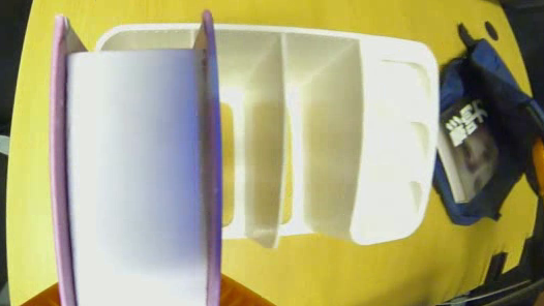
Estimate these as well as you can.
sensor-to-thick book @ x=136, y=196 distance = 3 in
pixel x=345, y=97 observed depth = 14 in
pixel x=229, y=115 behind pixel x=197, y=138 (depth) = 15 in
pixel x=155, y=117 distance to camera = 3 in
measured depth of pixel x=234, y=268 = 18 in
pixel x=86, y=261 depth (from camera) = 3 in
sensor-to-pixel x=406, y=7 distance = 23 in
